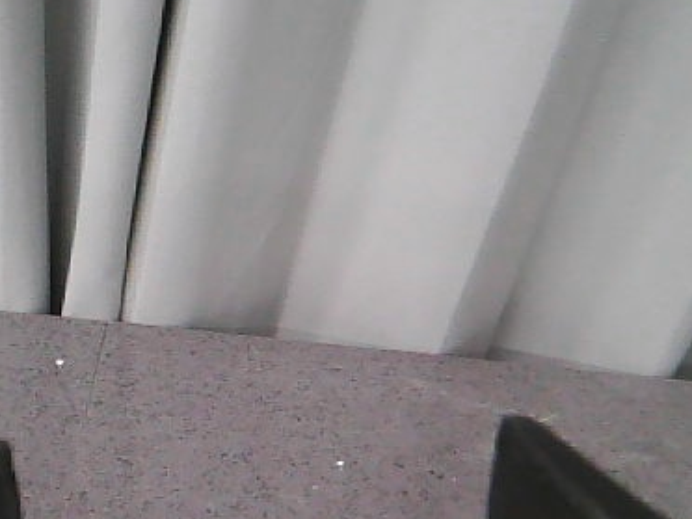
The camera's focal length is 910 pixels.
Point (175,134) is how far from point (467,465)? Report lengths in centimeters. 28.1 centimeters
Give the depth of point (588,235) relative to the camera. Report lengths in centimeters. 68.1 centimeters
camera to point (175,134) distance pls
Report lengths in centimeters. 56.2 centimeters
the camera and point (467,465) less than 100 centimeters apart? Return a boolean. True
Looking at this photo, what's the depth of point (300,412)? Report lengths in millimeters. 610 millimeters
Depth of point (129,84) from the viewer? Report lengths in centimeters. 53.7 centimeters
